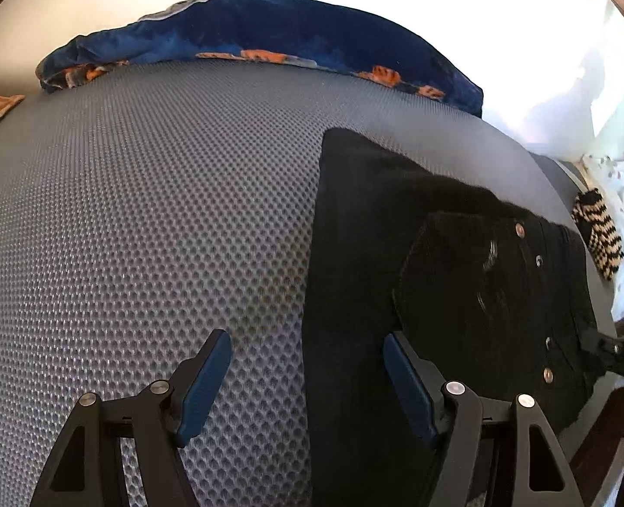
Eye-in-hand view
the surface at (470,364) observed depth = 11 cm
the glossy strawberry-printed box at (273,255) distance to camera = Not in frame
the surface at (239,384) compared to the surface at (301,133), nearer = The surface at (239,384)
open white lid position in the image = No open white lid in this image
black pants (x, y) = (444,282)
